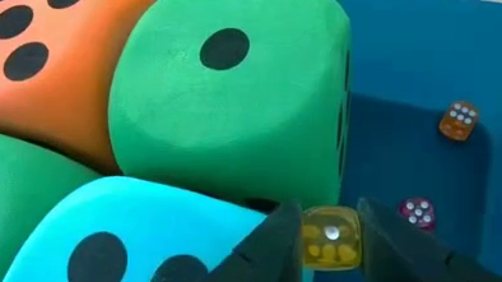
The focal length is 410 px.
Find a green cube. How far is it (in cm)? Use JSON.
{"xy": [229, 92], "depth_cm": 13.0}
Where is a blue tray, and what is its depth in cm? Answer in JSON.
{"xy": [445, 50], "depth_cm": 16.5}
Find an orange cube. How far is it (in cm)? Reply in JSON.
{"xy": [26, 40], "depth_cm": 14.9}
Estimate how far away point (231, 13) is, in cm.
14.5
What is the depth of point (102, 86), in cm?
14.9
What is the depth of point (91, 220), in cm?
11.5
